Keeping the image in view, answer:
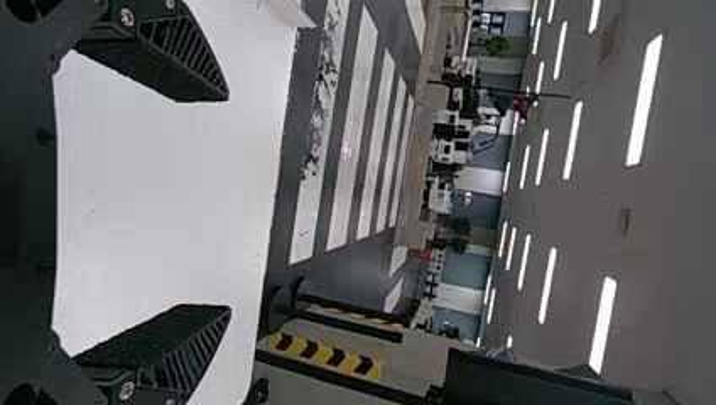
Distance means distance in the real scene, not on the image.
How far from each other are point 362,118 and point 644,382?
326.8cm

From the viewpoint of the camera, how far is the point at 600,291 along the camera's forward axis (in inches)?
154.94

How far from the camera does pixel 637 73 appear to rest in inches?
154.65

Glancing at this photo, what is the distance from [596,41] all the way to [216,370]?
680.2 cm

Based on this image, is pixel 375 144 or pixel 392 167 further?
pixel 392 167

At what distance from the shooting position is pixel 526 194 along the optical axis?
9.51 meters

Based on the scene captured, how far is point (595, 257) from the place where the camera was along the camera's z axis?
13.907ft

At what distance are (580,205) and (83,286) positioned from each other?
5781 millimetres

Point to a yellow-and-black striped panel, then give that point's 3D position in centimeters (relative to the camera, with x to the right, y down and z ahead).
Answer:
(326, 355), at (-24.2, 101.3, 239.8)

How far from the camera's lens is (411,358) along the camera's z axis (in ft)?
8.32

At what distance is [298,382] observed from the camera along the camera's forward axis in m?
2.46

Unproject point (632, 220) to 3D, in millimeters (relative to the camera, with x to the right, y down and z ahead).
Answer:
(2568, 185, 3477)

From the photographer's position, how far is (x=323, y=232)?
10.573ft

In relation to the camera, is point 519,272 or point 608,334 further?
point 519,272

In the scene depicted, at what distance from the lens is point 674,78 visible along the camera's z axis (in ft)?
10.31

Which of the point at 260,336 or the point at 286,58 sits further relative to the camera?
the point at 260,336

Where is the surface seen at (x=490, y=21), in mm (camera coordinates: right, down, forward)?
(4751, -6754, 13666)

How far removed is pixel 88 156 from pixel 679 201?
3597 millimetres
